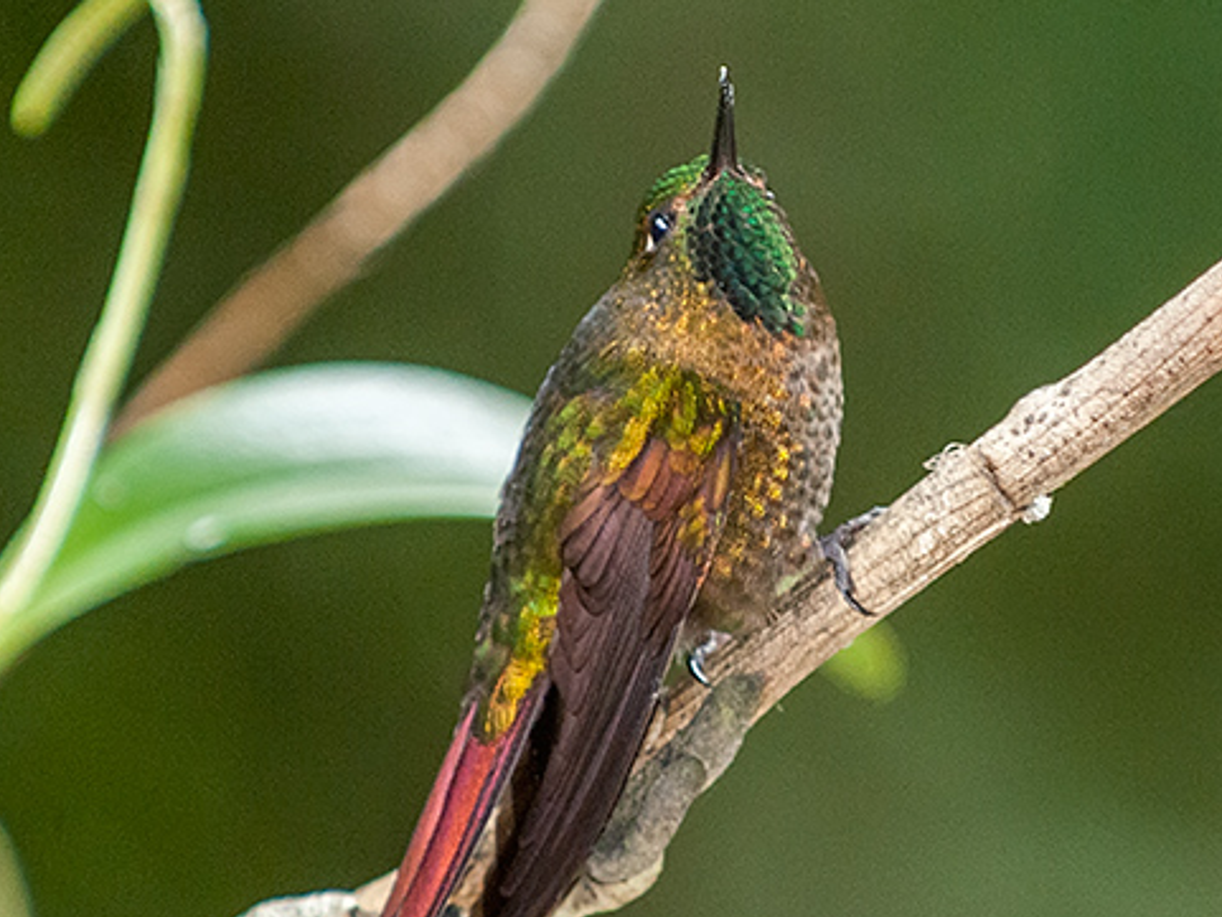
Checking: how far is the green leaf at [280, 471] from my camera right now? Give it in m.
0.210m
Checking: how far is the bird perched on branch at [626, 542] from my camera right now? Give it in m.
0.210m
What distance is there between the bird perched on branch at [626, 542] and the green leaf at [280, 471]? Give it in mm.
30mm
